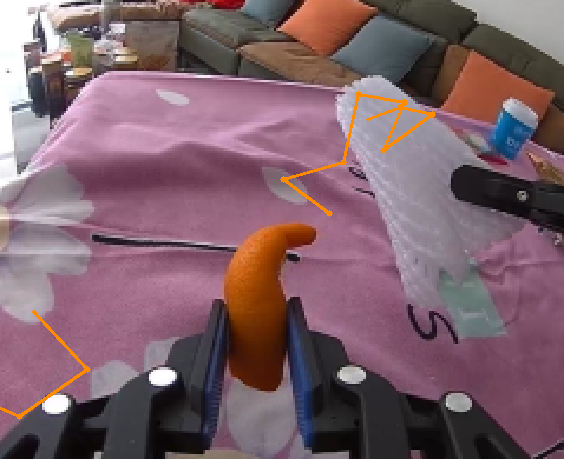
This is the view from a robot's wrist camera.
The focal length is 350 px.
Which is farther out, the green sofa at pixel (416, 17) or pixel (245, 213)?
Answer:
The green sofa at pixel (416, 17)
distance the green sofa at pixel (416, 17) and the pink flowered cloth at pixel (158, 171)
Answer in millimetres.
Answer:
Around 1686 millimeters
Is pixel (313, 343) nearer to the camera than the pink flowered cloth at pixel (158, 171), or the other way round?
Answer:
Pixel (313, 343)
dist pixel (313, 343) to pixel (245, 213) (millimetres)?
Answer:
Around 128 millimeters
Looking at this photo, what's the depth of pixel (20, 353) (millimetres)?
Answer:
Around 118 millimeters
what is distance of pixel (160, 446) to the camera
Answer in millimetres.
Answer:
Around 61 millimeters
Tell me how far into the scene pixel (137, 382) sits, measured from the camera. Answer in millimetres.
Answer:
Around 73 millimeters
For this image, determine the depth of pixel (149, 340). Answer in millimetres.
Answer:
Around 142 millimeters
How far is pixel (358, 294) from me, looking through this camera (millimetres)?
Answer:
Around 187 millimeters
